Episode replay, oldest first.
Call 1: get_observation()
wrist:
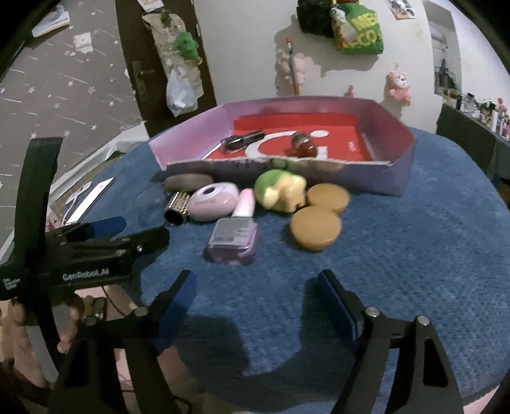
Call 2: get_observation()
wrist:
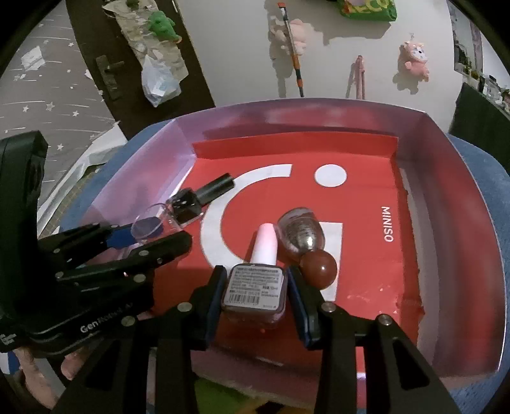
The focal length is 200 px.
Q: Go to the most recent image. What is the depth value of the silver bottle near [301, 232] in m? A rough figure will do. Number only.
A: 0.13
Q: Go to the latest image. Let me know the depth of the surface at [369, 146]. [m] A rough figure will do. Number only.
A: 0.17
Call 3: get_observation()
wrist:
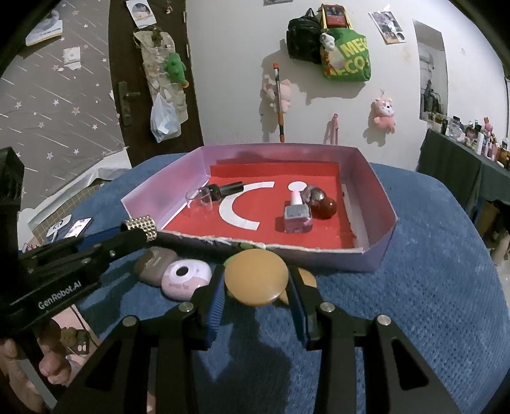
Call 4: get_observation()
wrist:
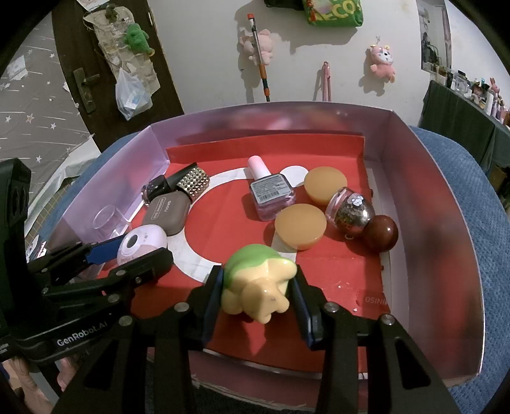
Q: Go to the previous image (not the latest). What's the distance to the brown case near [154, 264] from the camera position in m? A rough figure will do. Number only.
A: 0.19
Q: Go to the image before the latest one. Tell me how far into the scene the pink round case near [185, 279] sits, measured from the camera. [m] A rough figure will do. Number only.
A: 0.17
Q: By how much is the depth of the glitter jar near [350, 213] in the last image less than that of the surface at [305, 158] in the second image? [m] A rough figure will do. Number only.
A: 0.08
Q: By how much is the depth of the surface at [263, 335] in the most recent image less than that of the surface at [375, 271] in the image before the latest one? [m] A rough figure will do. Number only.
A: 0.07
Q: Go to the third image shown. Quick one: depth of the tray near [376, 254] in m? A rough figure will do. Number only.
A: 0.16
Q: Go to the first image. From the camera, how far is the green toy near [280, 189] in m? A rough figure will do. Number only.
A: 0.16
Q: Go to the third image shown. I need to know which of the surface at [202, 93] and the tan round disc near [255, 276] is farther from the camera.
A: surface at [202, 93]
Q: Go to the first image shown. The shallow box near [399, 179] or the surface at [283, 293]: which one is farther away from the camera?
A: shallow box near [399, 179]
